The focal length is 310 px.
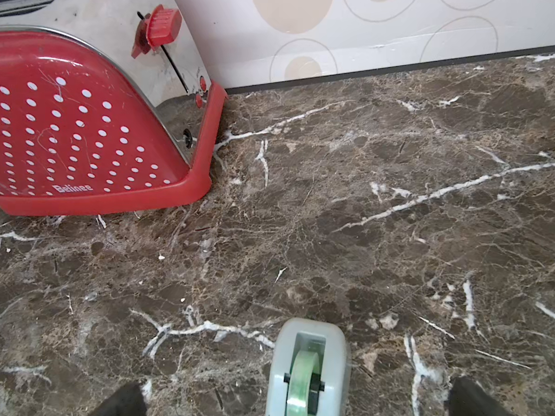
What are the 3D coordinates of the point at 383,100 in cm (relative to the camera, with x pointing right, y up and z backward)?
(13.9, 13.1, -40.4)

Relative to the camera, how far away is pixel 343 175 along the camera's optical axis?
357 millimetres

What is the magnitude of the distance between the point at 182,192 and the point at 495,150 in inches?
13.69

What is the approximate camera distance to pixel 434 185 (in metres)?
0.326

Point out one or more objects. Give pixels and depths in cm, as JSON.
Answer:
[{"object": "red white-dotted toaster", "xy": [35, 126], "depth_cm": 28.5}, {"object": "grey-white oblong tape dispenser", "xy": [303, 406], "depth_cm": 19.8}]

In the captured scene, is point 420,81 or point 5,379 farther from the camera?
point 420,81

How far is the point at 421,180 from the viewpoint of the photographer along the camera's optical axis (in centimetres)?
33.2

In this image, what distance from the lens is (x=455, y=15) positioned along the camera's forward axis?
0.405 m

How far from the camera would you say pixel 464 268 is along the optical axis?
0.907ft

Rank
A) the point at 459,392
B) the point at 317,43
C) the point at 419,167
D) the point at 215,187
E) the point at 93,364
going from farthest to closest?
the point at 317,43 → the point at 215,187 → the point at 419,167 → the point at 93,364 → the point at 459,392

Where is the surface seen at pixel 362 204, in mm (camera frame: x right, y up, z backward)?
(93, 3, -332)

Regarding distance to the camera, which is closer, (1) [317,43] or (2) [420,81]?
(2) [420,81]

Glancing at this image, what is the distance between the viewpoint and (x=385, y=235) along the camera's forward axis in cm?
30.9

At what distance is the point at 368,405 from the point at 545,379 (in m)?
0.136

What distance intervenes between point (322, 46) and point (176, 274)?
0.351m

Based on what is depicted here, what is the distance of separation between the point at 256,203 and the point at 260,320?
0.124 m

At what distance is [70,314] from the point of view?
33.8cm

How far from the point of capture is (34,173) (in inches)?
13.29
